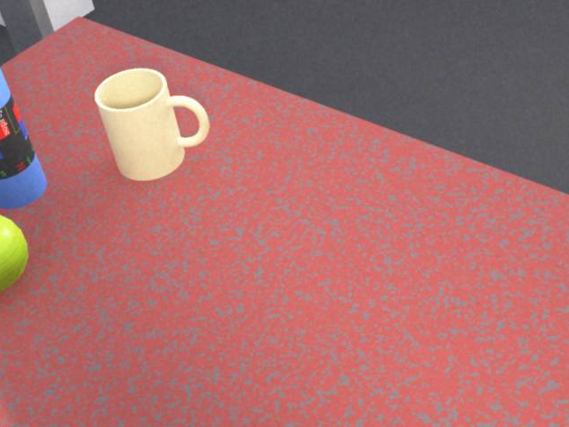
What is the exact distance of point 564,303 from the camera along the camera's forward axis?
2.401 feet

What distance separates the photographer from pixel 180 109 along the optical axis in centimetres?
100.2

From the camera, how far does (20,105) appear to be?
105.1cm

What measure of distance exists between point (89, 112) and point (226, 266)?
316 millimetres

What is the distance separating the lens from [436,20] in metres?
2.404

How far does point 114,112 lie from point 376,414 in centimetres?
39.1

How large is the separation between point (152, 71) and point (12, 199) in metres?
0.193

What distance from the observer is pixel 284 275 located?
31.33 inches

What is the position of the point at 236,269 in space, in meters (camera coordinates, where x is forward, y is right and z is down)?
(0.809, -0.044, 0.051)

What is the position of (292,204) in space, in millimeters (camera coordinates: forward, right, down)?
(863, 8, -9)

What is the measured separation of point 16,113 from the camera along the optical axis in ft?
2.849

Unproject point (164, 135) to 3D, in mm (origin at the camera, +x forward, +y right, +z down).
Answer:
(894, -121, -79)

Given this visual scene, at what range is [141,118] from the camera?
867 mm

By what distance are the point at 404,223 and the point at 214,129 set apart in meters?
0.258

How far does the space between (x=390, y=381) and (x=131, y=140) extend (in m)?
0.363

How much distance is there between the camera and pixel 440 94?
2.159 m

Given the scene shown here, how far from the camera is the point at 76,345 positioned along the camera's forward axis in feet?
2.516
